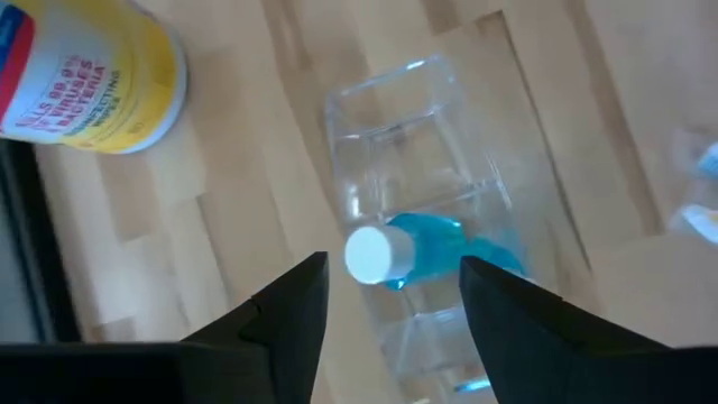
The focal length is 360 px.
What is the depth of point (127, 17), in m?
0.211
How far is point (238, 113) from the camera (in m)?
0.259
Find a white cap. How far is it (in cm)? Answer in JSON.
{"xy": [379, 245], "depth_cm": 14.8}
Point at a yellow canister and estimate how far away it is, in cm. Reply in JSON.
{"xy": [93, 67], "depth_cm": 19.1}
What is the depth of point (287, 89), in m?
0.251
